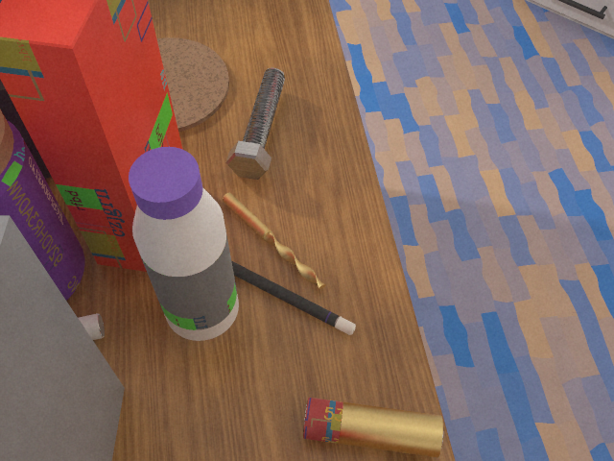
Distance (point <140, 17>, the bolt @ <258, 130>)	5.4 inches
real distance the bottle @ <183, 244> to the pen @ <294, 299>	4.2 inches
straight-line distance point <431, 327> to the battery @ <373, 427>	29.6 inches
